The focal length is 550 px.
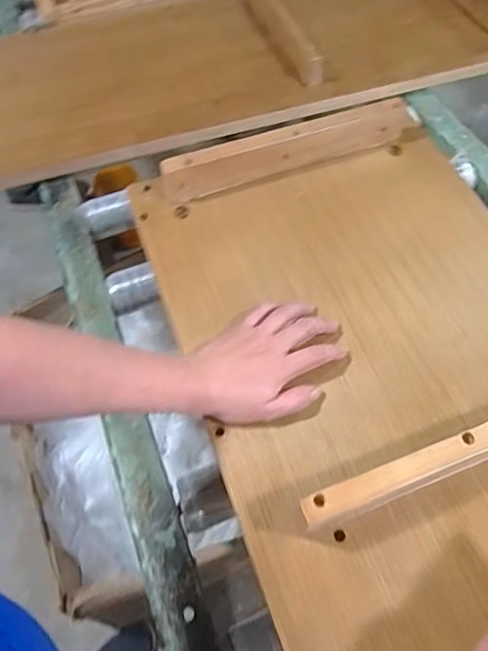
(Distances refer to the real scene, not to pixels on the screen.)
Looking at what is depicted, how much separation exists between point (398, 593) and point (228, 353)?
9.30 inches

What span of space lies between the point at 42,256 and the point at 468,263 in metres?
1.509

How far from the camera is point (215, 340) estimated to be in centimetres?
54.8

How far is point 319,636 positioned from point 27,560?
968 millimetres

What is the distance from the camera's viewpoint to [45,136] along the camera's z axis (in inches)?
33.59

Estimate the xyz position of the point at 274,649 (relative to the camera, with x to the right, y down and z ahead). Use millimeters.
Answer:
(28, 293, 561)

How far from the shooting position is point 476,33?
1015 mm

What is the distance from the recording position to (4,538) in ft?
4.141

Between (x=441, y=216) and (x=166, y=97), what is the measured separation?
20.06 inches

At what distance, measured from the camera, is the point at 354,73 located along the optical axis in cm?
92.6

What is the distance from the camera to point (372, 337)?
0.586 m

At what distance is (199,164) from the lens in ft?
2.022

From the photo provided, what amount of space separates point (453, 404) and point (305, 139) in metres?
0.340

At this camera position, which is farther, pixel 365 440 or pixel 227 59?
pixel 227 59

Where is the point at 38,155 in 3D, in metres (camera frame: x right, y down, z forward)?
(-0.325, -0.275, 0.842)

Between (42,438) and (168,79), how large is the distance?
2.289 ft

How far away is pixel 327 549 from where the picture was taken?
0.484 metres

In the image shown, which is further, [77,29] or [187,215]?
[77,29]

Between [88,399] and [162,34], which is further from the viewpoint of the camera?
[162,34]

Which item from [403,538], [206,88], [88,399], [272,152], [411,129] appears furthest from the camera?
[206,88]

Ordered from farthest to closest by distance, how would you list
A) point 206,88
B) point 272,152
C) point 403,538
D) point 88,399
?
point 206,88, point 272,152, point 403,538, point 88,399

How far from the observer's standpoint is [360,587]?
472 mm

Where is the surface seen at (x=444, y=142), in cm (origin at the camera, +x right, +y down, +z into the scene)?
(33.6, -31.6, 89.4)
